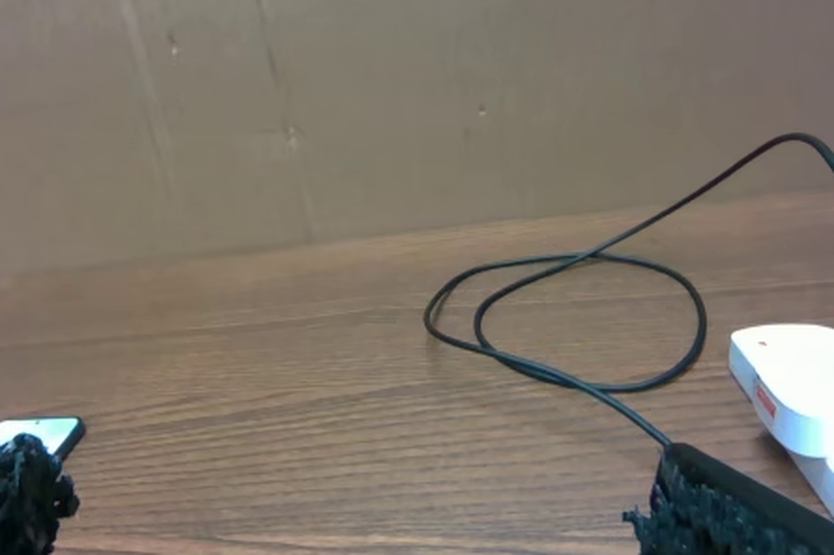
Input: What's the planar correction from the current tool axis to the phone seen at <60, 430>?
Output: left: 8.2 inches and down: 8.5 inches
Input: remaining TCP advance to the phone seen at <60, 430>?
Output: 10.0 inches
